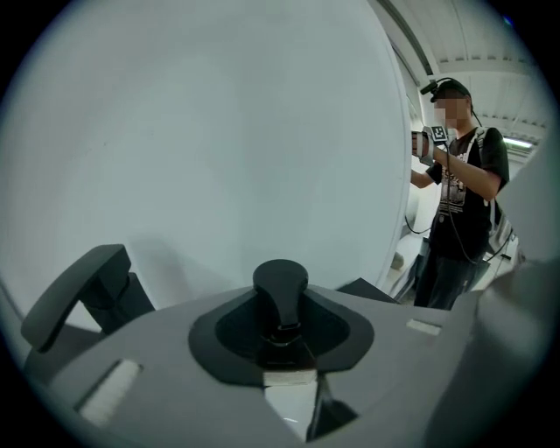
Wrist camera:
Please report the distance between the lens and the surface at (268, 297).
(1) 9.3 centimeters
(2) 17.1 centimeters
1
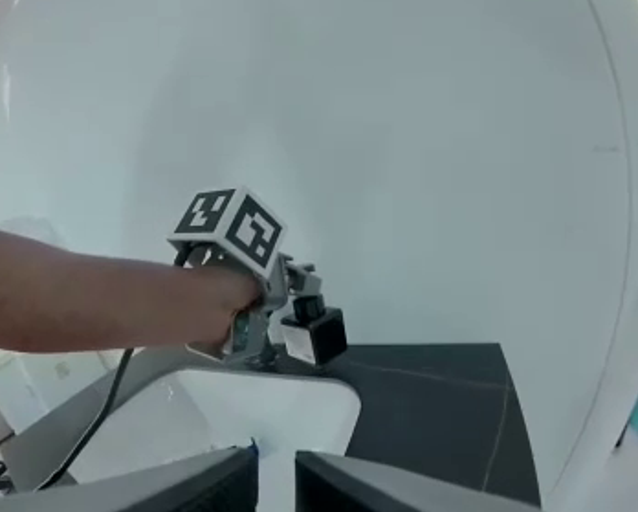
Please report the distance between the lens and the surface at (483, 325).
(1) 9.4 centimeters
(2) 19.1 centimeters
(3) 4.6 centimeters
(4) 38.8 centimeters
4
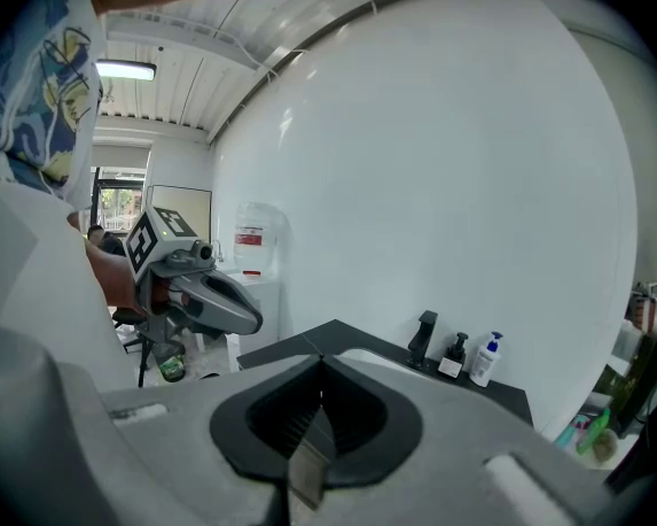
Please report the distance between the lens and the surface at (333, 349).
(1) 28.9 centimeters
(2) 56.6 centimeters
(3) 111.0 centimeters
2
